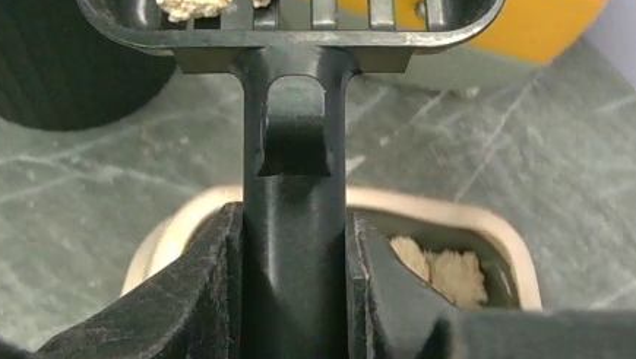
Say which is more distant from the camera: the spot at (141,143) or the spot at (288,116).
The spot at (141,143) is deeper.

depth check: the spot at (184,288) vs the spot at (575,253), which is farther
The spot at (575,253) is farther.

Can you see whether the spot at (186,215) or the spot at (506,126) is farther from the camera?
The spot at (506,126).

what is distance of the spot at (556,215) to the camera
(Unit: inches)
Estimated at 21.5 inches.

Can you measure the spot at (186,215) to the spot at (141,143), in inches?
Estimated: 5.8 inches.

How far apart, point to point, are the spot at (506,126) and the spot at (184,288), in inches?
Just about 20.1 inches.

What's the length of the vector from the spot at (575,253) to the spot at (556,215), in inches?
Just about 1.4 inches.

